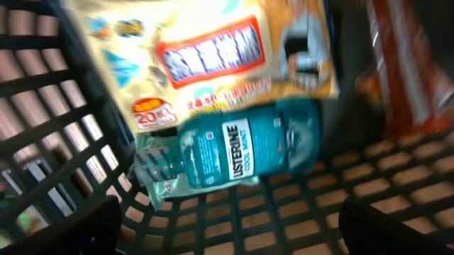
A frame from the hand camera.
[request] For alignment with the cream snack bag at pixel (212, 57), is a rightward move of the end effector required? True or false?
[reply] false
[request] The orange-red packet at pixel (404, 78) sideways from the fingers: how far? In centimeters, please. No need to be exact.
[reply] Probably 17 cm right.
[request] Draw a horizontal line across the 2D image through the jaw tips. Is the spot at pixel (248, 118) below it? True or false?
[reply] False.
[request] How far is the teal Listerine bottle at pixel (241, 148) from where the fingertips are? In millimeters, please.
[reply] Distance is 117 mm.
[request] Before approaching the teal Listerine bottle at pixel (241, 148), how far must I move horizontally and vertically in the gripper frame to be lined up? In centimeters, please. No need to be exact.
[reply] It's 1 cm right and 4 cm down in the gripper's frame.
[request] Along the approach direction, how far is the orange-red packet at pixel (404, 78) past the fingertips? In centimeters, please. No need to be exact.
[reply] Estimated 15 cm.
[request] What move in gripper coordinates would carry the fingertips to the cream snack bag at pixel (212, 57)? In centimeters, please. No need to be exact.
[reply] In the gripper's frame, the offset from the fingertips to the cream snack bag at pixel (212, 57) is 1 cm left, 4 cm up and 13 cm forward.
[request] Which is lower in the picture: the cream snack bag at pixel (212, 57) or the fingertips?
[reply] The fingertips are lower in the picture.
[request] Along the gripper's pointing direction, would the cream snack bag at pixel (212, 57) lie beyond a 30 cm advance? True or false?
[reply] false
